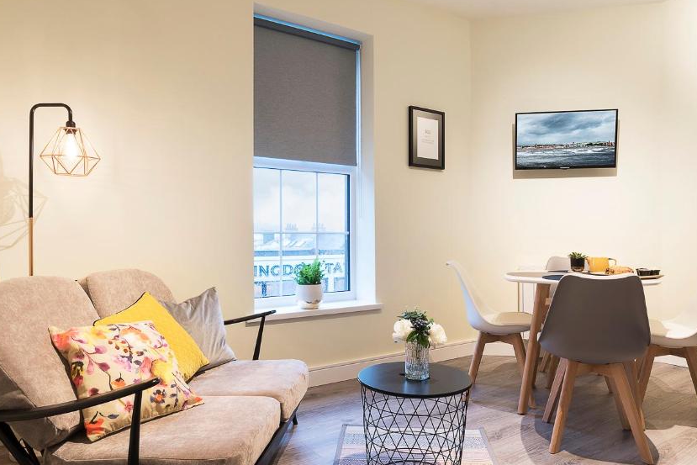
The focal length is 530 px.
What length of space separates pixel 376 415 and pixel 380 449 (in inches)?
21.9

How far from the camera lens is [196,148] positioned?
323 cm

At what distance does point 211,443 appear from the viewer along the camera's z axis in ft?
5.46

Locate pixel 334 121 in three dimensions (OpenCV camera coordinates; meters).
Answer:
(-0.11, -0.83, 4.00)

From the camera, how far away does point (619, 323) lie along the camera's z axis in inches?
96.5

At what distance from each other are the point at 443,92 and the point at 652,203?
194cm

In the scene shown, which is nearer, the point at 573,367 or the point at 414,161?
the point at 573,367

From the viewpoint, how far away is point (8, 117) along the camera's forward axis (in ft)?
8.81

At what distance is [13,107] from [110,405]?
1736 millimetres

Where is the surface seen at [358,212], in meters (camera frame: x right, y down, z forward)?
(0.08, -0.16, 4.16)

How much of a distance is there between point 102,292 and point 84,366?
2.17 ft

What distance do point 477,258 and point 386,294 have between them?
3.40 ft

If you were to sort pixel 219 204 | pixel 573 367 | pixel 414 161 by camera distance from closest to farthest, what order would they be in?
pixel 573 367 → pixel 219 204 → pixel 414 161

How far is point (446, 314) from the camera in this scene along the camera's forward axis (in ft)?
14.6

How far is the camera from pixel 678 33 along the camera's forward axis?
14.0ft

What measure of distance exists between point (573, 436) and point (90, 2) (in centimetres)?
344

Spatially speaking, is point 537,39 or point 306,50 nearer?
point 306,50

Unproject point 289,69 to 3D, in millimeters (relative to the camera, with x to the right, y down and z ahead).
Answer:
(-414, -1148, 3784)

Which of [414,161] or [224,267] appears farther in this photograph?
[414,161]

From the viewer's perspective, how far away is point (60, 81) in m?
2.82

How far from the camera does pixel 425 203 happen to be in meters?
4.34

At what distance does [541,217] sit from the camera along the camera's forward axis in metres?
4.57

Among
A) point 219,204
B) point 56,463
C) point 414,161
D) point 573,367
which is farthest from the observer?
point 414,161
